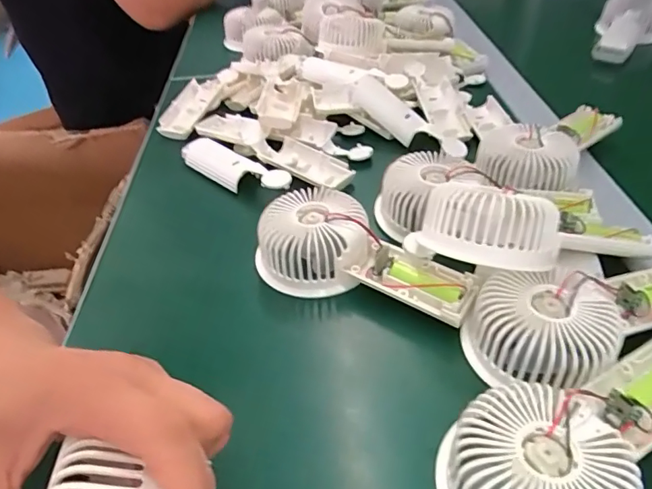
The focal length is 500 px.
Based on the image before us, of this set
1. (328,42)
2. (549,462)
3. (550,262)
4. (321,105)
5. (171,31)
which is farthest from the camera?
(171,31)

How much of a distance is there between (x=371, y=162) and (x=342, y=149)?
0.125ft

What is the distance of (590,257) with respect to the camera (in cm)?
34.1

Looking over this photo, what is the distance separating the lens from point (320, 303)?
35.1cm

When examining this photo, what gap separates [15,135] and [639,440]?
85.9 cm

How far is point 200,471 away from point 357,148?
370 mm

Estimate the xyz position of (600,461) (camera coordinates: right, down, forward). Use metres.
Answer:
(0.121, 0.095, 0.214)

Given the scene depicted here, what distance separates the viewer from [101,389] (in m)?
0.184

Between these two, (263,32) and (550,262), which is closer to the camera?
(550,262)

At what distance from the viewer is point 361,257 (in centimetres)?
35.6

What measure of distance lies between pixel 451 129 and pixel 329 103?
0.130 m

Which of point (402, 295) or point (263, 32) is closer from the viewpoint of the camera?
point (402, 295)

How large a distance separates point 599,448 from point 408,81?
398 millimetres

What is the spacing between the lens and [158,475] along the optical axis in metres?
0.170

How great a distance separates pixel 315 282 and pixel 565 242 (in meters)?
0.172

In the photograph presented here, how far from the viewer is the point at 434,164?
1.300ft

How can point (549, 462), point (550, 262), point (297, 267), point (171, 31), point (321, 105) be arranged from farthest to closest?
1. point (171, 31)
2. point (321, 105)
3. point (297, 267)
4. point (550, 262)
5. point (549, 462)

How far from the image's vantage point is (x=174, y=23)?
93.6 cm

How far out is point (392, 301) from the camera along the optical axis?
0.333 meters

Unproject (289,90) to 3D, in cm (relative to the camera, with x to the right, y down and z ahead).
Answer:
(-3.9, -16.8, 54.5)

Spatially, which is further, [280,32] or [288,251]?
[280,32]

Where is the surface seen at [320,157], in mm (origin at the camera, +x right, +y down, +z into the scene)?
(-5, -81, 462)

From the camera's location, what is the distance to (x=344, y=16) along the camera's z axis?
0.636 meters
